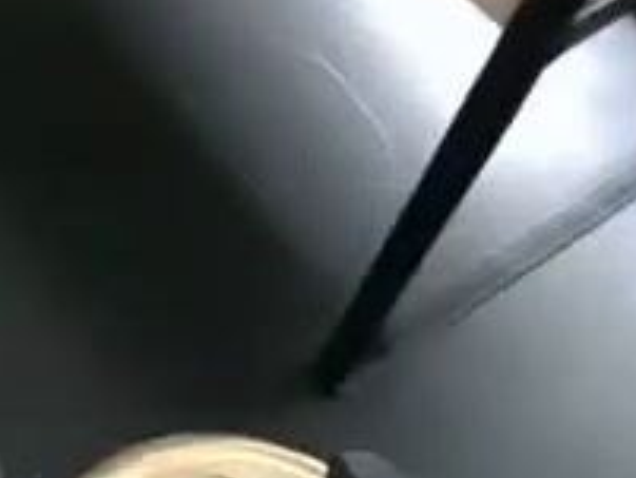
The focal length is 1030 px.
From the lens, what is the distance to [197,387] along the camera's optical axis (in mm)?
299

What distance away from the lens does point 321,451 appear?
298 mm

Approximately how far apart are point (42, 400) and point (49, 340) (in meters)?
0.020

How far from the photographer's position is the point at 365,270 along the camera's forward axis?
13.36 inches

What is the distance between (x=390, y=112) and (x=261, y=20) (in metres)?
0.059

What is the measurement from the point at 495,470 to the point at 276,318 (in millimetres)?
77

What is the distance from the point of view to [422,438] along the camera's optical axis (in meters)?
0.310

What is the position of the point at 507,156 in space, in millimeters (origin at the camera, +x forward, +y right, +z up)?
(384, 63, 28)

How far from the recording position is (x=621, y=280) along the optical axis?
36.4cm

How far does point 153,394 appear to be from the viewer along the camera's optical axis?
0.294 meters

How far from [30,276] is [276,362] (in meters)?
0.079

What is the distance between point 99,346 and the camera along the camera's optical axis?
0.298m

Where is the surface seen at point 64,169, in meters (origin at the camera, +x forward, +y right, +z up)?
(0.331, -0.083, 0.023)

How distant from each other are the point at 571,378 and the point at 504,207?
0.065 meters

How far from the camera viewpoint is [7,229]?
31.2 cm

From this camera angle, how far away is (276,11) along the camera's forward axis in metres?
0.396

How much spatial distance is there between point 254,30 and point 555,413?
17.0 cm

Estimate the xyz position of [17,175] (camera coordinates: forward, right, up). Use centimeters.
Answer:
(32.4, -9.7, 2.1)
